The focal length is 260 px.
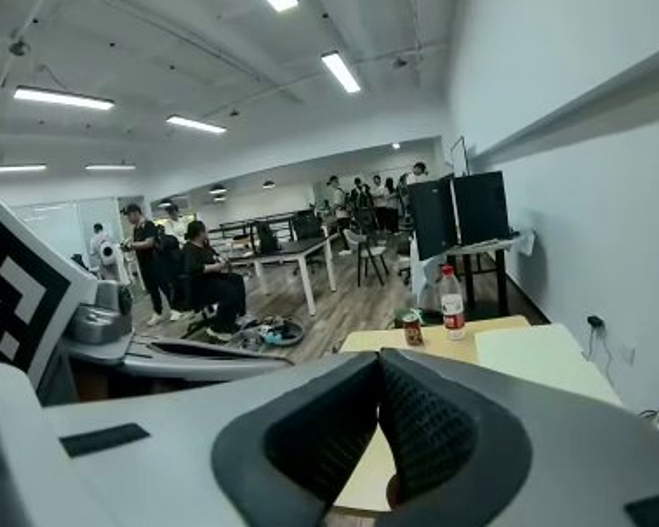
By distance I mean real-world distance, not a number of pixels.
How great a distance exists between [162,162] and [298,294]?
5.22 m

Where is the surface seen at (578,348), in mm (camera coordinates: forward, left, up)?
(427, -538, -220)

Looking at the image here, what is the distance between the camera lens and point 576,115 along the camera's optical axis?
783mm

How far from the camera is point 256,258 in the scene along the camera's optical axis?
295.2 cm

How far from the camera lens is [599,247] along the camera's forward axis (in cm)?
84.8

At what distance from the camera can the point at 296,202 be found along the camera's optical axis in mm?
5378

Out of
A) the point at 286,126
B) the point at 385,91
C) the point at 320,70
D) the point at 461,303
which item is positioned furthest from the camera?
the point at 286,126

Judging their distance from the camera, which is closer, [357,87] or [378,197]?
[357,87]

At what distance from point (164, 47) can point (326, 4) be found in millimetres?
2251

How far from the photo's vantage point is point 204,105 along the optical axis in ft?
14.91

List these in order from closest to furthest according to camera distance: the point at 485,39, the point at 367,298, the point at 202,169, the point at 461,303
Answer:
the point at 461,303 → the point at 485,39 → the point at 367,298 → the point at 202,169

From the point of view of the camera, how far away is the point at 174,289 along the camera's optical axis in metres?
2.79

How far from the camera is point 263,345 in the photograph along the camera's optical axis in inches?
97.69

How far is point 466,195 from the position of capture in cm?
154.2

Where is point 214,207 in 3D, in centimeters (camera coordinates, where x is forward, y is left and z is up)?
(590.5, 266.3, 120.3)

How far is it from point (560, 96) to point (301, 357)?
7.864 feet

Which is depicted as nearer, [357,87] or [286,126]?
[357,87]

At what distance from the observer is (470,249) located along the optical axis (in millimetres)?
1569

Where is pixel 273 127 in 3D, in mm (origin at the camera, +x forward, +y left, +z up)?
(4946, 1219, 2697)

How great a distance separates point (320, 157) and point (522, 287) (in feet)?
13.76

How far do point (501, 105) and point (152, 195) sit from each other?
25.108 ft

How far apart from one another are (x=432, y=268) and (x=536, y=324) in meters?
0.96

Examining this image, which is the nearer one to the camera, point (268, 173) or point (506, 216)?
point (506, 216)
